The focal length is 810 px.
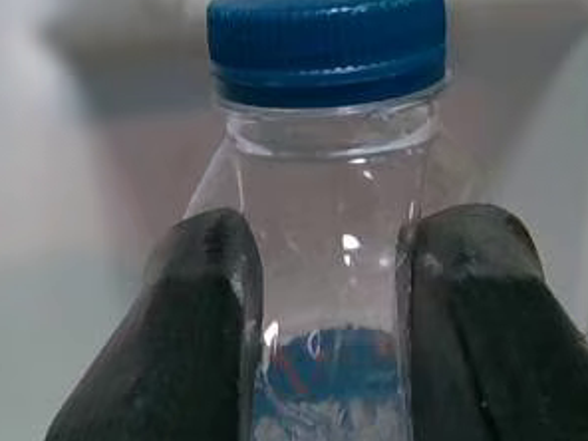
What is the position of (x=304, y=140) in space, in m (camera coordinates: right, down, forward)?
(0.001, -0.010, 0.096)

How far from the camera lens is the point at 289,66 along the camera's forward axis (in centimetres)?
9.0

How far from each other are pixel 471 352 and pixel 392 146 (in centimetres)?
3.3

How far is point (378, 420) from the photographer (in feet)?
0.33

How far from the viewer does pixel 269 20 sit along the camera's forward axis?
0.09 metres

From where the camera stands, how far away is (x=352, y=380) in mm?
101

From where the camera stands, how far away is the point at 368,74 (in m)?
0.09

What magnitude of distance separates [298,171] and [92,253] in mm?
165

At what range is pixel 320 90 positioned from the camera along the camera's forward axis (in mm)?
91

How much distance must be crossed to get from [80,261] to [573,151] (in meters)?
0.18

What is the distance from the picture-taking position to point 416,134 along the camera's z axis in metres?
0.10

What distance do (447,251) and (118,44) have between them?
15.7 centimetres

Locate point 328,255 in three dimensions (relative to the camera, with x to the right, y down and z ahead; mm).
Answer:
(4, 4, 98)

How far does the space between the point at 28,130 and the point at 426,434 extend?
0.555ft

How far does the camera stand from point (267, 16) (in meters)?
0.09

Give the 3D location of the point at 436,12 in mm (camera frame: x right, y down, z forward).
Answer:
(16, -24, 94)

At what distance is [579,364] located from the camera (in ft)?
0.22
